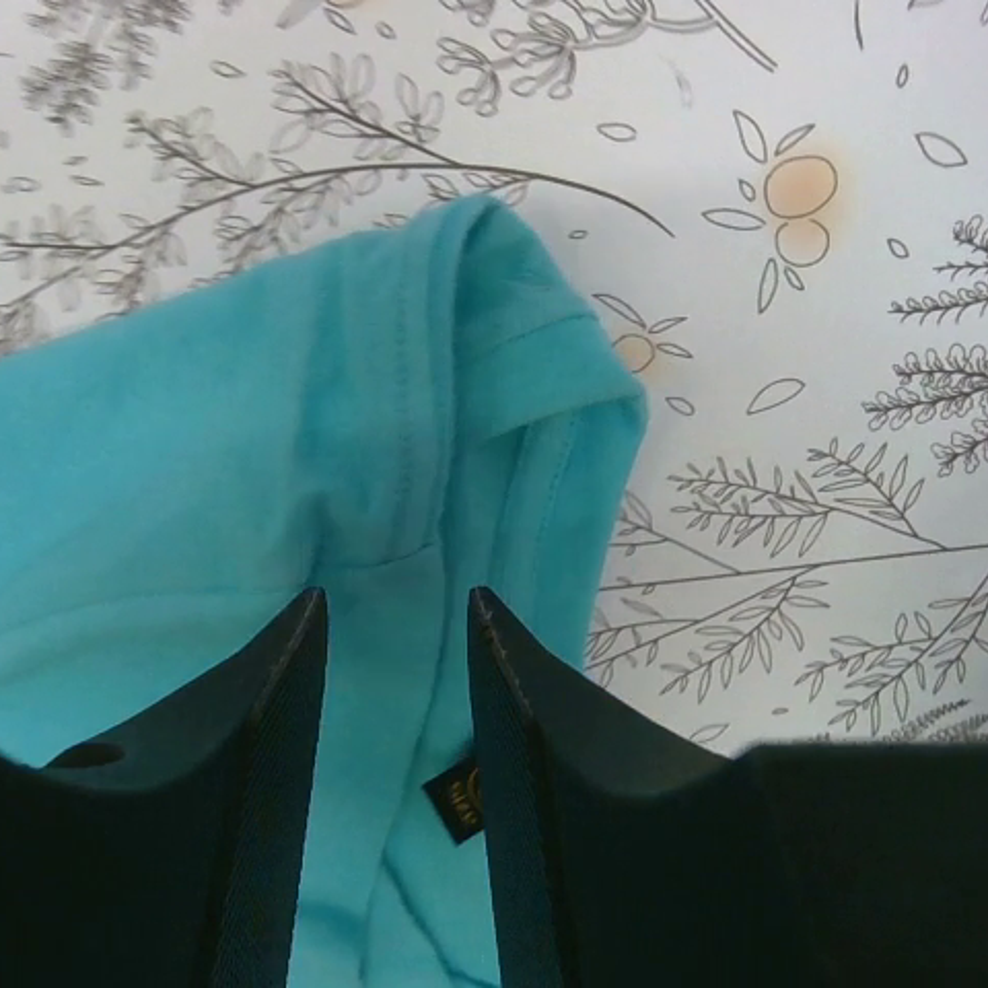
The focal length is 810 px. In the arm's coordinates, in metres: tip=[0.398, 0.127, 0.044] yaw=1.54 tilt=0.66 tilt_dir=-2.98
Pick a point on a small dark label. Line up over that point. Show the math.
Small dark label: pixel (453, 799)
Spot straight below the gripper: (406, 581)
Error right in the image ≈ 0.011 m
Error up in the image ≈ -0.052 m
Image right, in the arm's axes = (cos(yaw), sin(yaw)) = (cos(1.54), sin(1.54)) = (0.031, 1.000)
Image up, in the arm's axes = (-sin(yaw), cos(yaw)) = (-1.000, 0.031)
Move = error right × image right + error up × image up = 0.011 × (0.031, 1.000) + (-0.052) × (-1.000, 0.031) = (0.052, 0.009) m
Target = tip + move = (0.398, 0.127) + (0.052, 0.009) = (0.450, 0.136) m
Length of the move = √(0.052² + 0.009²) = 0.053 m
Lined up already (within 0.02 m)? 0.053 ≥ 0.02, so no
